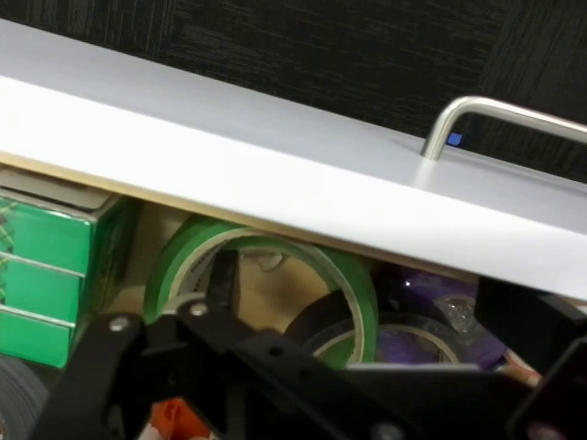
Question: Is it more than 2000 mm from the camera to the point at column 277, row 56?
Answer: No

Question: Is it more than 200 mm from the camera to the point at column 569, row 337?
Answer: No

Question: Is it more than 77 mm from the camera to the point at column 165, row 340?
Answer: Yes

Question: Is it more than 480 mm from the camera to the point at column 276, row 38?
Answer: Yes

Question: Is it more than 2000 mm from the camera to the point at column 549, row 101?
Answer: No

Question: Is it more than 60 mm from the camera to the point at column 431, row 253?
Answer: Yes

